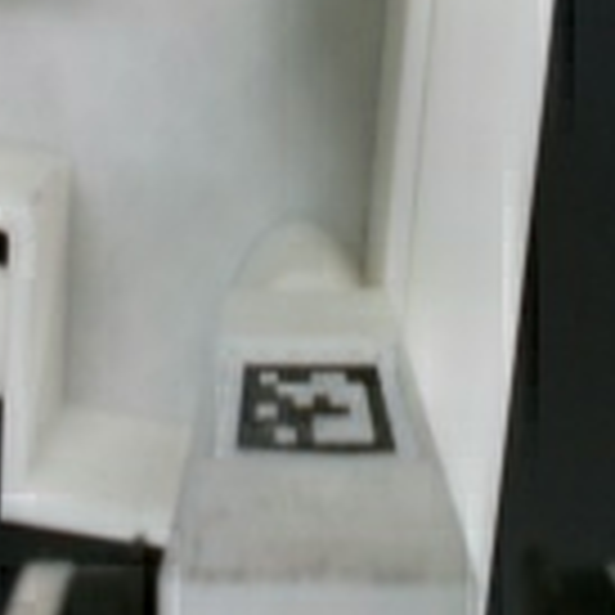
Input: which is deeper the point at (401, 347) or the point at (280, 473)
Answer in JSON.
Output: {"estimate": "point at (401, 347)"}
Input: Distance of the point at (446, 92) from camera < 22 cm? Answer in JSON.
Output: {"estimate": true}
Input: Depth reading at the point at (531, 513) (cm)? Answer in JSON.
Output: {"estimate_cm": 16.8}
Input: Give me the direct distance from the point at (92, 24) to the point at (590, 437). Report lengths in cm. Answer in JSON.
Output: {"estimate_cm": 12.2}
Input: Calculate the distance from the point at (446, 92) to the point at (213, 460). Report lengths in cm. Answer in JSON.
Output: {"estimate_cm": 6.7}
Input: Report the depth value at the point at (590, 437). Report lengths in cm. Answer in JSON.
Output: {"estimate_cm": 16.6}
